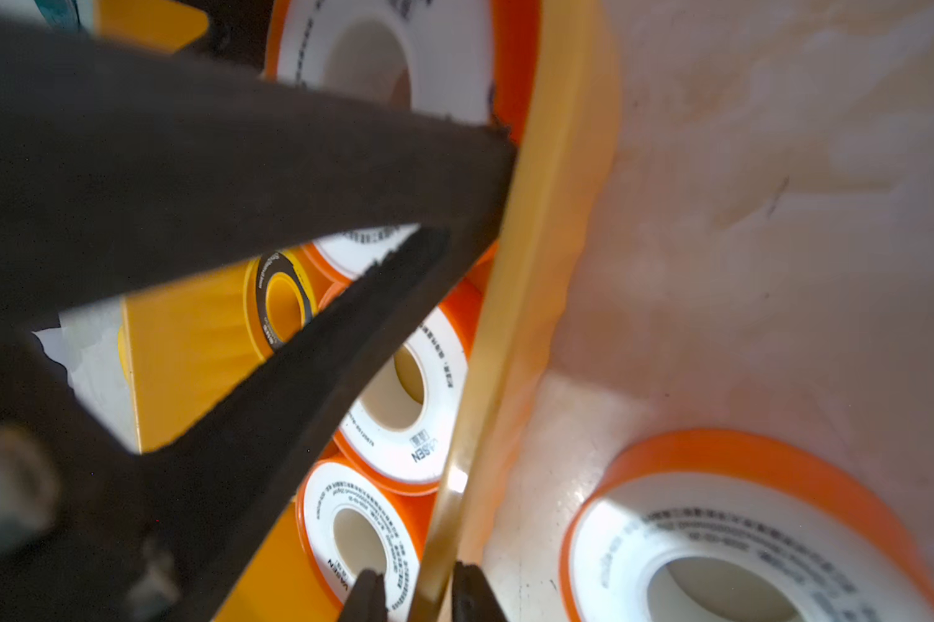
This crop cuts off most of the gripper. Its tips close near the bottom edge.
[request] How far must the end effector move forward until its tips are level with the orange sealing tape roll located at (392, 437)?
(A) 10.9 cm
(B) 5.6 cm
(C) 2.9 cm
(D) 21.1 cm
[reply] (B)
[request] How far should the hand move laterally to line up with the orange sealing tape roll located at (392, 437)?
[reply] Left: 1.0 cm.
